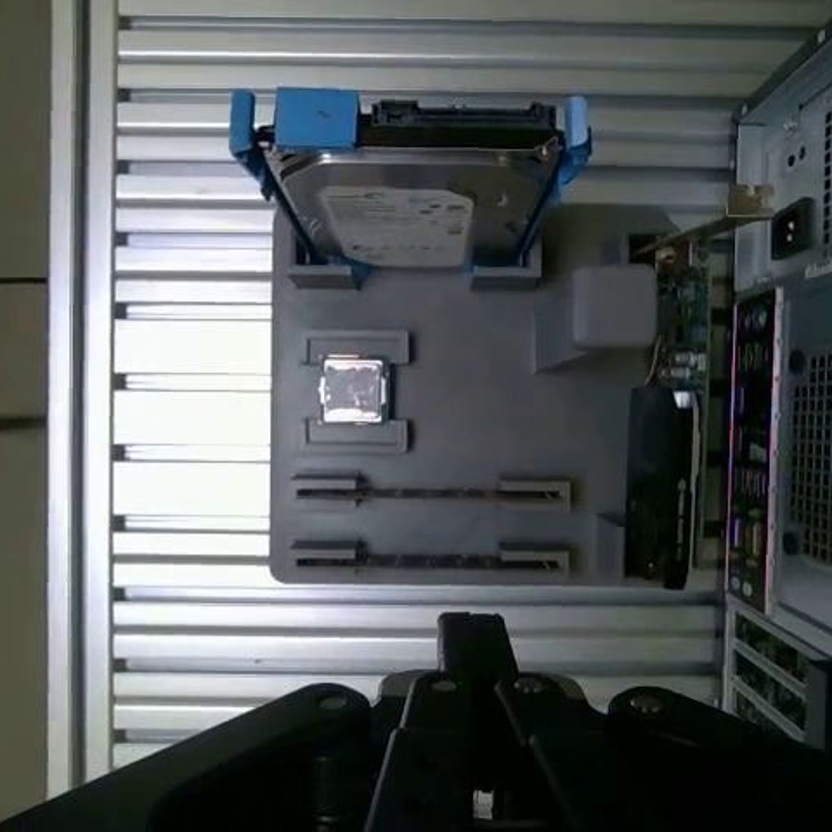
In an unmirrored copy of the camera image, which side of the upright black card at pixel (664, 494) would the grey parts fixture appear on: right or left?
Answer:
left
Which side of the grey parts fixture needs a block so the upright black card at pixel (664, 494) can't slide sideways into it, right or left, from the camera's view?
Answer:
right
